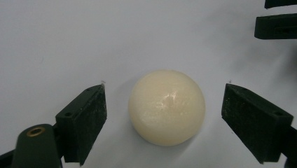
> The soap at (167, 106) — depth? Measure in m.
~0.120 m
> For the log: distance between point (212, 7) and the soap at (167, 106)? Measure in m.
~0.226 m
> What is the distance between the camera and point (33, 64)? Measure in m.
~0.172 m
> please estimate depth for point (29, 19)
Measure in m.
~0.211 m
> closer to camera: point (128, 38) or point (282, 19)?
Point (282, 19)
